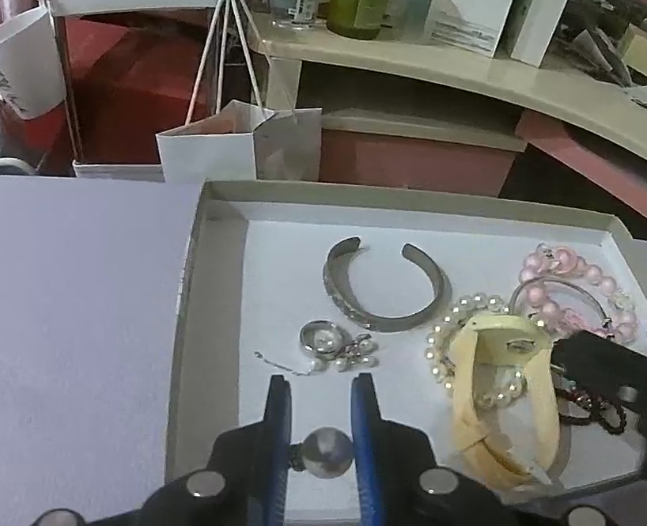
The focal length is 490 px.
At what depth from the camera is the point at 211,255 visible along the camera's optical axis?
0.263 metres

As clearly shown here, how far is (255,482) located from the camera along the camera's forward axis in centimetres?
7.5

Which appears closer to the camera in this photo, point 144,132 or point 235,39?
point 235,39

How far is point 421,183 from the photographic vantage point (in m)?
0.705

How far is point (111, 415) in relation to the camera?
0.195m

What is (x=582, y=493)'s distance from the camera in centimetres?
19.2

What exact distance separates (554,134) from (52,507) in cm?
69.8

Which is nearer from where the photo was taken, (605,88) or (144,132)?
(144,132)

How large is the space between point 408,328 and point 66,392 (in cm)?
17.5

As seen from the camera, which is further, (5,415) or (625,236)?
(625,236)

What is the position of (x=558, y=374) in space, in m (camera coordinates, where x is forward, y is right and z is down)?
(0.239, 0.128, 0.060)

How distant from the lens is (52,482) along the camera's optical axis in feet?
0.549

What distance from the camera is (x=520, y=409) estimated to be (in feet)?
0.741

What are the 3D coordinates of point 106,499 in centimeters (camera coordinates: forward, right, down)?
(16.9, -8.9, 9.7)

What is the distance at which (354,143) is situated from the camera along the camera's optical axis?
0.643m

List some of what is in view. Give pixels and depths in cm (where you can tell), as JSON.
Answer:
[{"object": "small silver bead earring", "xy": [326, 452], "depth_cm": 11.4}, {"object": "grey tray", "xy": [183, 326], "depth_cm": 21.2}, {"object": "white paper bag", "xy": [237, 144], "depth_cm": 50.7}, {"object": "silver cuff bangle", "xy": [384, 282]}, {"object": "white pearl bracelet", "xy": [455, 330]}, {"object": "curved cream desk", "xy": [482, 73], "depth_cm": 57.8}]

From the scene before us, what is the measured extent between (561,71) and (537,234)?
20.01 inches

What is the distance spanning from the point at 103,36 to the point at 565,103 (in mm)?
639
